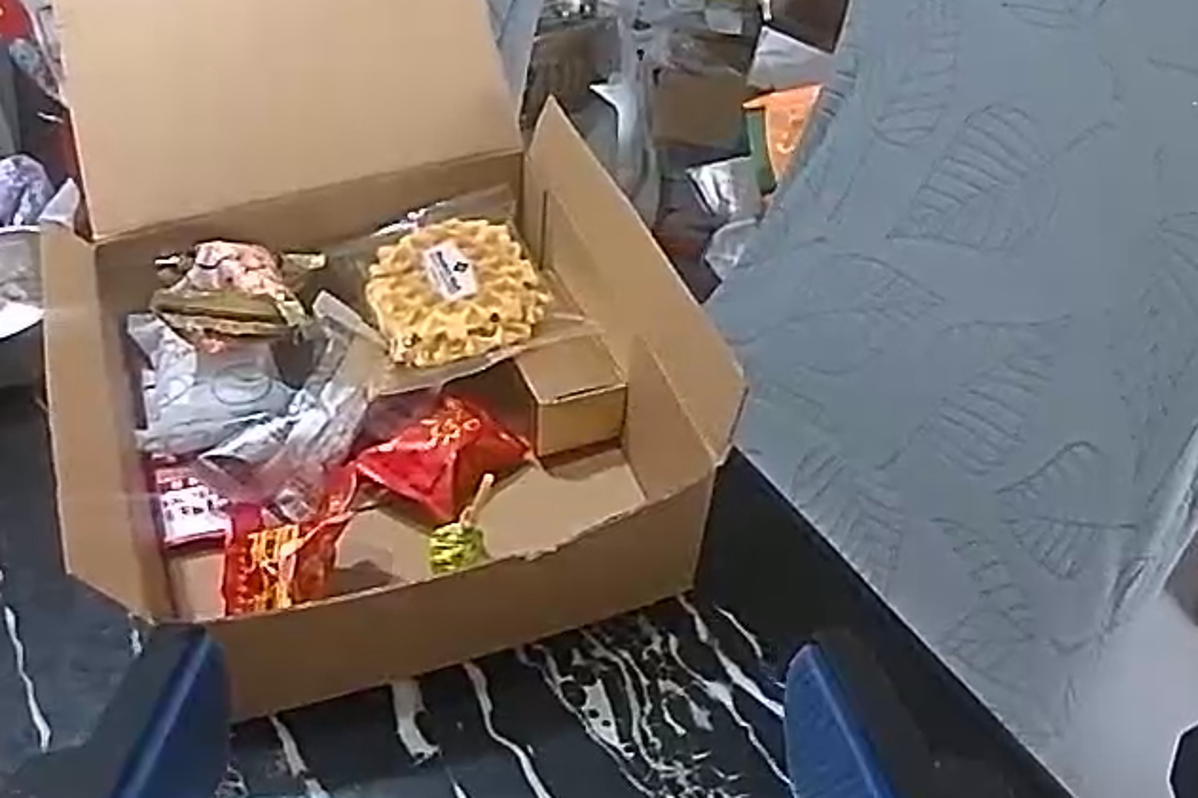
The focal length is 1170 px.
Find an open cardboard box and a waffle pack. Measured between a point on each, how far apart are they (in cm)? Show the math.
Open cardboard box: pixel (465, 637), depth: about 47.4 cm
Waffle pack: pixel (455, 294), depth: about 55.8 cm
Difference in the image plane: about 14.6 cm
Depth difference = 55.8 - 47.4 = 8.4 cm
Straight-line distance = sqrt(difference in the image plane^2 + depth difference^2) = sqrt(14.6^2 + 8.4^2) = 16.8 cm
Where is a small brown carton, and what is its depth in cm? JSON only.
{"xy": [573, 389], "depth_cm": 54.5}
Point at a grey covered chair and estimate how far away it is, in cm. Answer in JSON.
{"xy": [1090, 237], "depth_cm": 68.5}
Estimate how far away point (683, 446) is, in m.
0.490
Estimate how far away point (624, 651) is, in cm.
49.8
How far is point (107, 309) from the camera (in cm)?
54.7
